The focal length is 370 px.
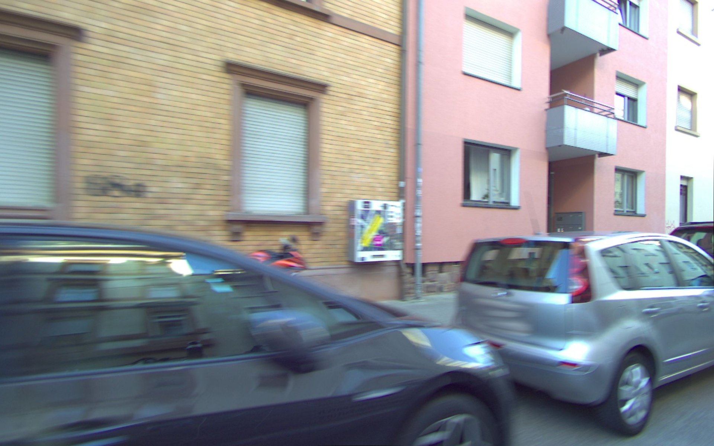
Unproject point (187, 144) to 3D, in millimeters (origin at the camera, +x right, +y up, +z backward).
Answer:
(-2411, 1090, -5119)

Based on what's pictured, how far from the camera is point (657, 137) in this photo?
12222 mm

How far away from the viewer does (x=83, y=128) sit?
14.9 feet

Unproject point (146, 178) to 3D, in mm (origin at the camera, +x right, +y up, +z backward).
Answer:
(-2852, 601, -4905)

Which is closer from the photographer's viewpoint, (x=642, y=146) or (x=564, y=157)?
(x=564, y=157)

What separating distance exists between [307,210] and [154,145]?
93.4 inches

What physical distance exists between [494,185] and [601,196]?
370 centimetres

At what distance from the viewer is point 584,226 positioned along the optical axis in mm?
10465

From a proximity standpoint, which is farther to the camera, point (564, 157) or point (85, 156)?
point (564, 157)

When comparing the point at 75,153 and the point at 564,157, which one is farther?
the point at 564,157

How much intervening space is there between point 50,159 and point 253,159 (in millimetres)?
2481

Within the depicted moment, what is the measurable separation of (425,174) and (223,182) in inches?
150

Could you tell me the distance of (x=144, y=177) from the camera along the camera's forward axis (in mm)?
4876

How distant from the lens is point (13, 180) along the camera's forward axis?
4.34 metres

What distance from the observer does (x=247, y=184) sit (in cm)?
575

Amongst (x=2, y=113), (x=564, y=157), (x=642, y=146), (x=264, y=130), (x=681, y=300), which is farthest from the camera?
(x=642, y=146)

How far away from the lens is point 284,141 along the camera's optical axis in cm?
607

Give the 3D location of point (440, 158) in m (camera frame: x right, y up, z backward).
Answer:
(1.64, 1.32, -7.45)

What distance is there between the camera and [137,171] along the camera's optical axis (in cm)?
484

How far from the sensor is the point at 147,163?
16.1ft

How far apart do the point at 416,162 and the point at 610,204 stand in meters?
7.41

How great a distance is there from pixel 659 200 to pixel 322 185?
12.3 m

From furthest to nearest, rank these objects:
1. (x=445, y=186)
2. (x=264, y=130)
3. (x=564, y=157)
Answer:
(x=564, y=157) → (x=445, y=186) → (x=264, y=130)
